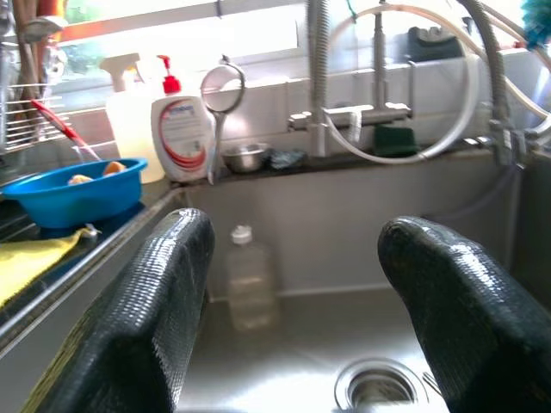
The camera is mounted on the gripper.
**Question:** What's the depth to pixel (242,64)? (Unit: cm) Round it.
**Answer:** About 62 cm.

**Question:** What's the depth to pixel (73,256)? (Unit: cm) Round it.
**Answer:** About 32 cm.

**Question:** What's the depth to pixel (284,26)? (Unit: cm) Round it.
**Answer:** About 60 cm.

**Question:** What's the depth to pixel (109,265)? (Unit: cm) Round it.
**Answer:** About 33 cm.

